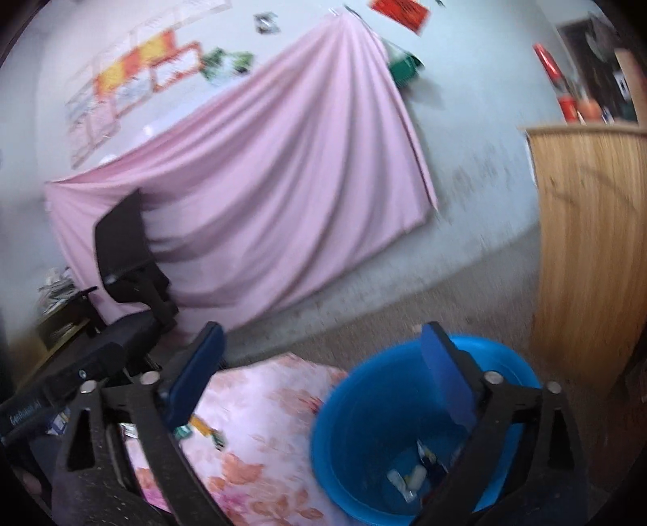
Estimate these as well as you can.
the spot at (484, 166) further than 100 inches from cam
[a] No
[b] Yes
a

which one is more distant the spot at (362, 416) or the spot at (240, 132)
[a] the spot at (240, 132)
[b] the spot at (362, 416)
a

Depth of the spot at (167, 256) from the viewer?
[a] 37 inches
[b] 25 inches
a

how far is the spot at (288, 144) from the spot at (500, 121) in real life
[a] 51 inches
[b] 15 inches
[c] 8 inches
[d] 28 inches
a

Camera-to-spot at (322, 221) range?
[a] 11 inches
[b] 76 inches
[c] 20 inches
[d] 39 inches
d

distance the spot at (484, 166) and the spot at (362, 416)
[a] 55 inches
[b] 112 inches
a

